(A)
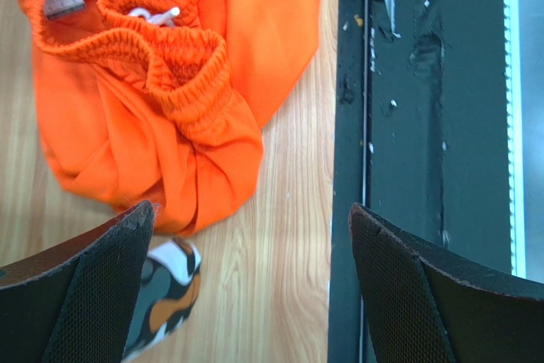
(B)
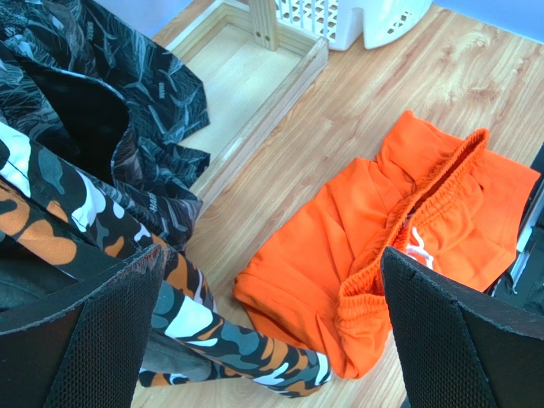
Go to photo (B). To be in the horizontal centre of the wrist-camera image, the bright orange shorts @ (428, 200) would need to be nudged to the left.
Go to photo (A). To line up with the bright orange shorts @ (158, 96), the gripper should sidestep left.
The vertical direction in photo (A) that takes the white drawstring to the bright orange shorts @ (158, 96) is down.
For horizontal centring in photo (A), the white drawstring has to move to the right.
